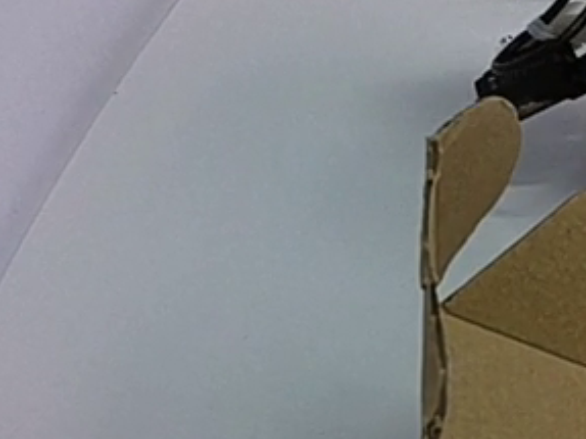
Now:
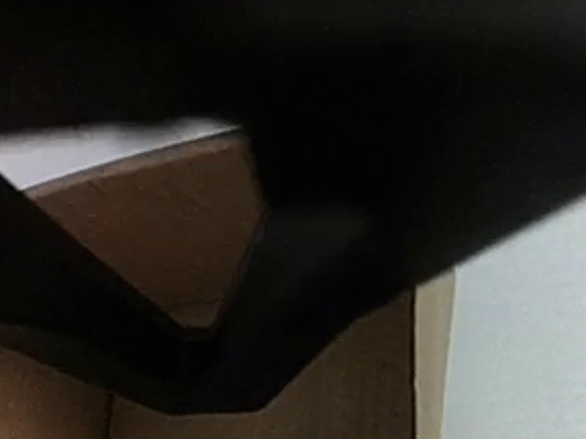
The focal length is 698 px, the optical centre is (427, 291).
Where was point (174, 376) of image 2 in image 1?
moved
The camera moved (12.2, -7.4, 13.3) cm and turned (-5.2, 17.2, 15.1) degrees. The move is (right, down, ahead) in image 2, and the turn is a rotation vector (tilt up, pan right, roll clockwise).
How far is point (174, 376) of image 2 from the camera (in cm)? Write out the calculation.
Same point in image 1: it moved, so can't triangulate
Depth ≈ 7.6 cm
